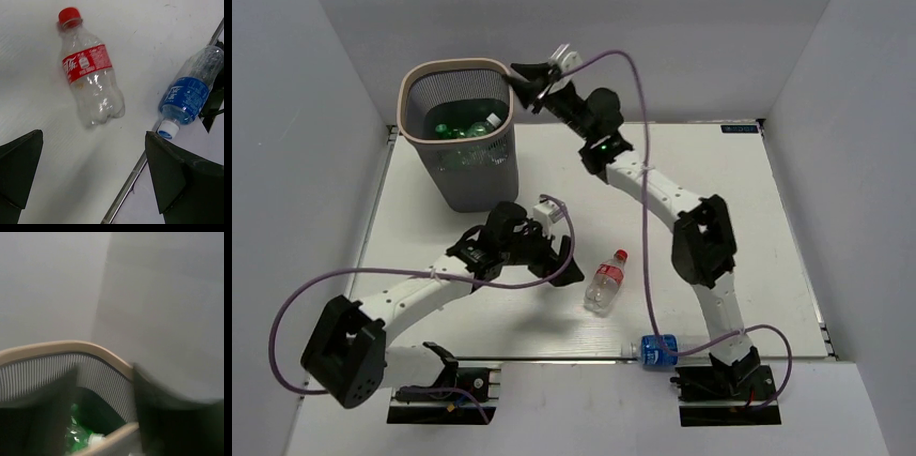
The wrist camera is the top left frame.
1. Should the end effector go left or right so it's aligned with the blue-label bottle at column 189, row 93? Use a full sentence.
Compared with the jaws, the blue-label bottle at column 189, row 93 is off to the right.
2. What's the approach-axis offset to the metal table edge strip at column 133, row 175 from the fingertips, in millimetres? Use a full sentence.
The forward distance from the fingertips along the gripper's axis to the metal table edge strip at column 133, row 175 is 37 millimetres.
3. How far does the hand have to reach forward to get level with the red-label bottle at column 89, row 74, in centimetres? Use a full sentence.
Projected onto the approach axis, the distance from the fingertips to the red-label bottle at column 89, row 74 comes to 9.7 centimetres.
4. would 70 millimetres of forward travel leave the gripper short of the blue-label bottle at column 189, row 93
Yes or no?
Yes
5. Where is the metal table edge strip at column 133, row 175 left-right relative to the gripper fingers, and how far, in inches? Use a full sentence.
In the left-right direction, the metal table edge strip at column 133, row 175 is displaced from the claw by 2.5 inches right.
